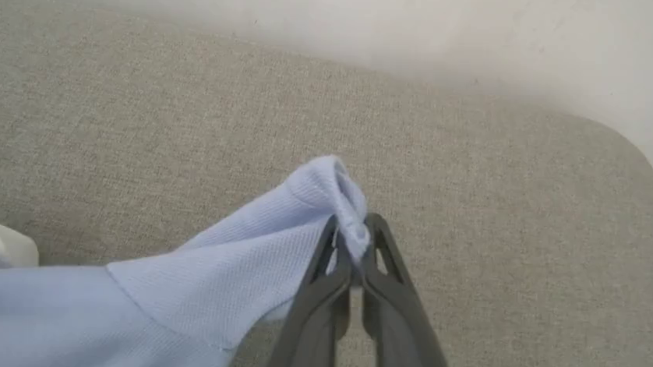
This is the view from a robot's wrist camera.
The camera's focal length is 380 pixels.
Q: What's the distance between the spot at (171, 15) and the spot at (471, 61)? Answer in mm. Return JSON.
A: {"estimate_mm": 357}
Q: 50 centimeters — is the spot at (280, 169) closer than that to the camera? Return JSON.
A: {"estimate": true}
